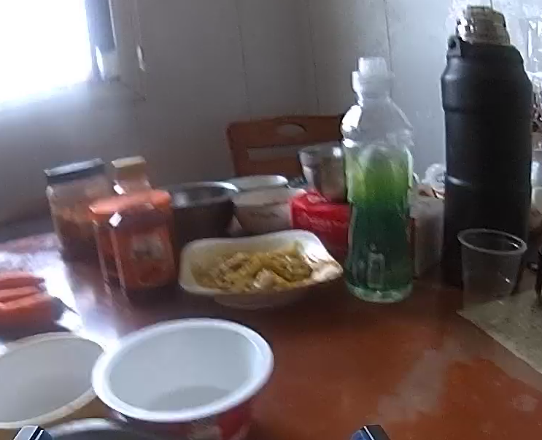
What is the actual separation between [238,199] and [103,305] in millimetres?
258

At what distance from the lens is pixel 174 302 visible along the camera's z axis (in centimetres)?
46.4

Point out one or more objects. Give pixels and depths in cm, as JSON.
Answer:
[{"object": "yellow bowl", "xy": [28, 381], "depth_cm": 28.6}, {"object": "white bowl", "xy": [182, 373], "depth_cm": 29.4}, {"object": "black flask", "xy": [484, 139], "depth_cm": 41.1}, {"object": "green bottle", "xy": [374, 205], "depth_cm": 41.7}, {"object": "plastic cup", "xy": [492, 264], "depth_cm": 36.8}]

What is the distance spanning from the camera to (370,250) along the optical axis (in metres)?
0.428

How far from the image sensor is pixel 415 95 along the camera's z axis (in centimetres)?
112.7

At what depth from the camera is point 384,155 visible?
1.341 ft

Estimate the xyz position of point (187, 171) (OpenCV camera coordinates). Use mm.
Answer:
(-287, -171, 1548)

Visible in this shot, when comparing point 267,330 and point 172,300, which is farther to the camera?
point 172,300

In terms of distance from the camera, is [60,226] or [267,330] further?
[60,226]

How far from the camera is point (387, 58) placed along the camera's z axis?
1201 millimetres

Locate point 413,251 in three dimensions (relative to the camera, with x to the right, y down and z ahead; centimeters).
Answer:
(15.8, 3.0, 47.9)

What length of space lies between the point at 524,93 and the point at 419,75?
765 millimetres

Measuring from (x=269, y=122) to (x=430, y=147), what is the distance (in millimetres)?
515

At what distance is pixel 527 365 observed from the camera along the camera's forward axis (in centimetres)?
31.7

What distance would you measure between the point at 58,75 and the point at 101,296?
1.216m

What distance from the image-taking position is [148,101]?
145.1 centimetres

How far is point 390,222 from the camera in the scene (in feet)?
1.373

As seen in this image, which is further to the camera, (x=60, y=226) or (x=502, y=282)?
(x=60, y=226)
